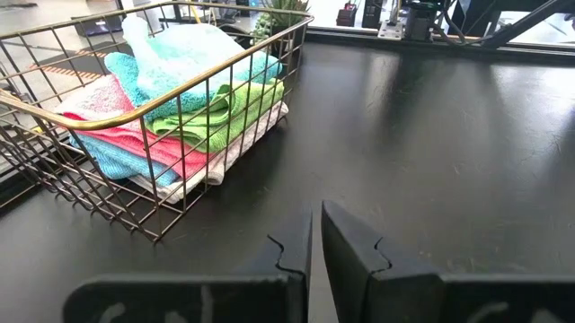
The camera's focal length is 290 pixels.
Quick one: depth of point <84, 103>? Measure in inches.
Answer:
10.8 inches
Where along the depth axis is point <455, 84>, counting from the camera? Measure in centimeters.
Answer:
46.9 centimeters
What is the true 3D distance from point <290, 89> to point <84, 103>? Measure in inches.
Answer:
10.8 inches
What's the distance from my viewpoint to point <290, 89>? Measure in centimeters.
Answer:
45.5 centimeters
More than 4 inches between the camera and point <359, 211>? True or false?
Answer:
true
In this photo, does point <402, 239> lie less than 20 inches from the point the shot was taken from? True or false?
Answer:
true
